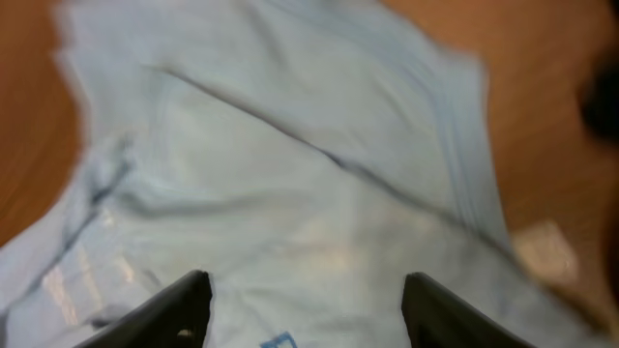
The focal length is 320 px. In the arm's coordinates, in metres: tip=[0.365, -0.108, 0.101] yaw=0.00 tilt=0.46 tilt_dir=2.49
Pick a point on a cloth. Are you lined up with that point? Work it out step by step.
Cloth: pixel (284, 170)
Going straight down, the gripper lands at: (372, 202)
Gap right in the image ≈ -0.062 m
Gap up in the image ≈ 0.017 m
Image right, in the arm's axes = (cos(yaw), sin(yaw)) = (cos(0.00), sin(0.00)) = (1.000, 0.000)
Image up, in the arm's axes = (-sin(yaw), cos(yaw)) = (0.000, 1.000)
Move = gap right × image right + gap up × image up = -0.062 × (1.000, 0.000) + 0.017 × (0.000, 1.000) = (-0.062, 0.017) m
New position = tip + move = (0.365, -0.108) + (-0.062, 0.017) = (0.303, -0.091) m
Length of the move = √((-0.062)² + 0.017²) = 0.064 m
Lined up (within 0.02 m)? 0.064 ≥ 0.02, so no
